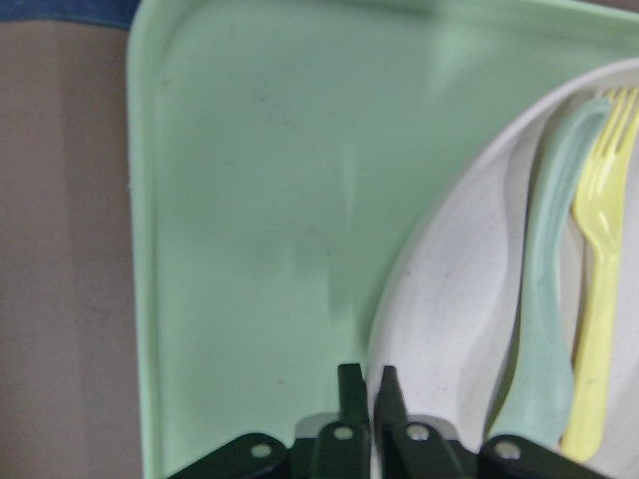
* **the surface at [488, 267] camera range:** 18.3 cm
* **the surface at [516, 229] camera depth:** 18.3 cm
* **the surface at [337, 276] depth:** 19.8 cm
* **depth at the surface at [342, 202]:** 19.0 cm
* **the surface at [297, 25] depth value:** 16.5 cm
